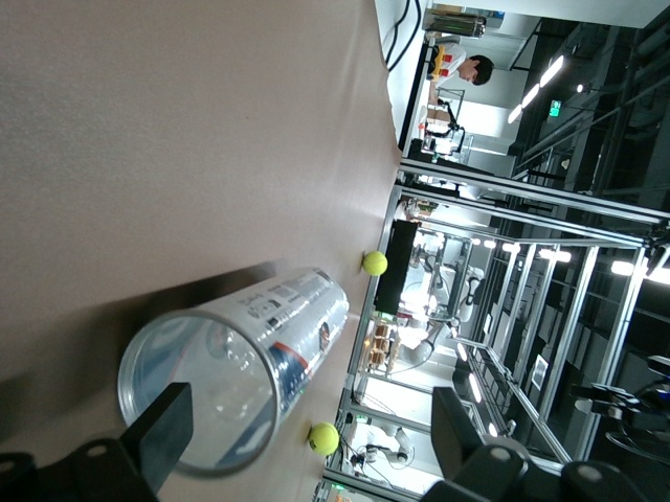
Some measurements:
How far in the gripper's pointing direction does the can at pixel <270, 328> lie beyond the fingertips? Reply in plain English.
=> The can at pixel <270, 328> is 1.2 inches ahead.
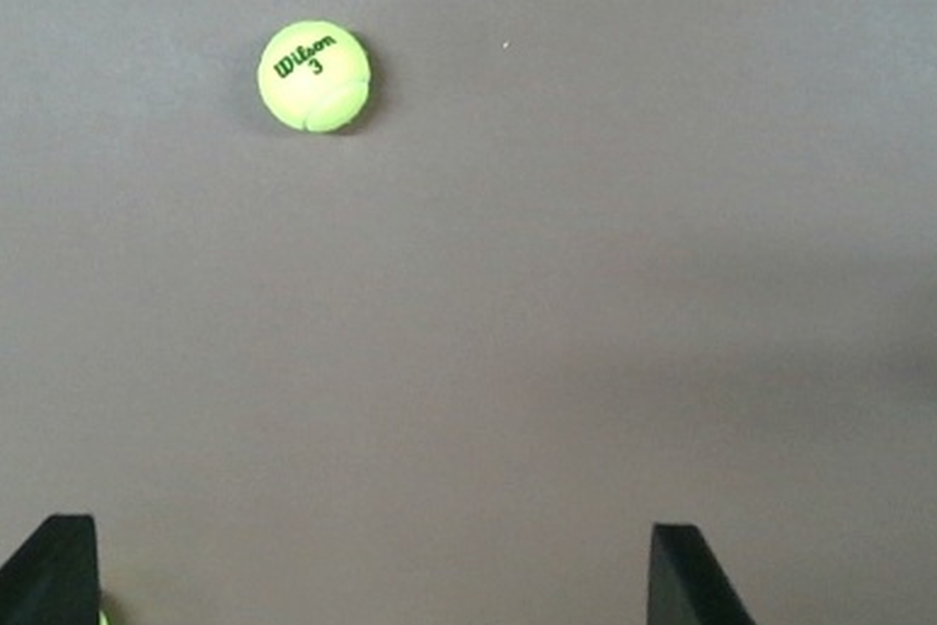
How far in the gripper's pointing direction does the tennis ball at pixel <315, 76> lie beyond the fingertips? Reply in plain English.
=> The tennis ball at pixel <315, 76> is 16.1 inches ahead.
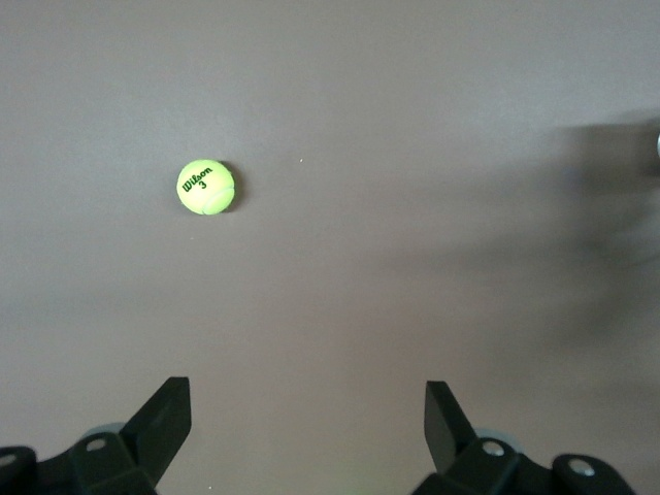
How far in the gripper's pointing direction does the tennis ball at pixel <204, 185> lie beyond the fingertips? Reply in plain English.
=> The tennis ball at pixel <204, 185> is 12.6 inches ahead.
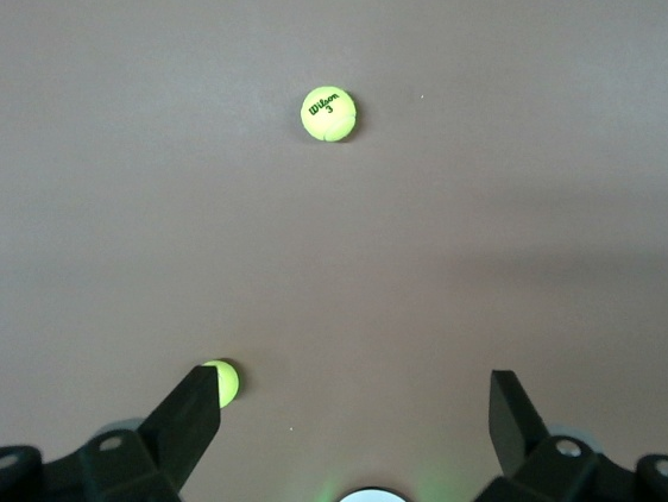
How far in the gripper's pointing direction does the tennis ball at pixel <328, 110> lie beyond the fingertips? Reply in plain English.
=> The tennis ball at pixel <328, 110> is 16.3 inches ahead.
